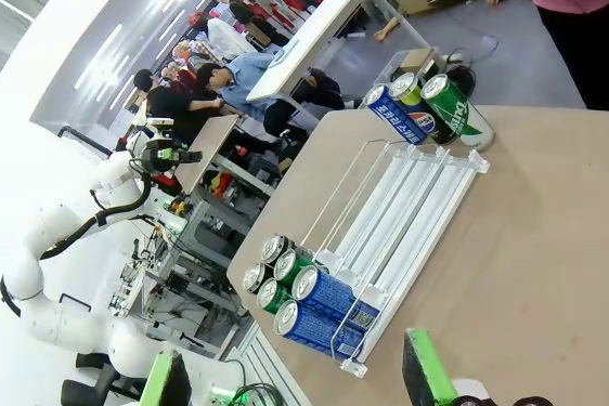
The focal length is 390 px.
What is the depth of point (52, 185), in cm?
339.3
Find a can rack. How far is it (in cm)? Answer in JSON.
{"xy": [379, 257], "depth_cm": 65.1}
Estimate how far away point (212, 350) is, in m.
2.919
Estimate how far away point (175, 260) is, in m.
2.688
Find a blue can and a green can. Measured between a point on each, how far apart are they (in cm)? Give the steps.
Blue can: at (377, 100), depth ≈ 66.7 cm
Green can: at (442, 94), depth ≈ 52.8 cm
Offset in the image plane ≈ 8.6 cm
Depth offset = 66.7 - 52.8 = 13.9 cm
Straight-line distance = √(offset in the image plane² + depth offset²) = √(8.6² + 13.9²) = 16.3 cm
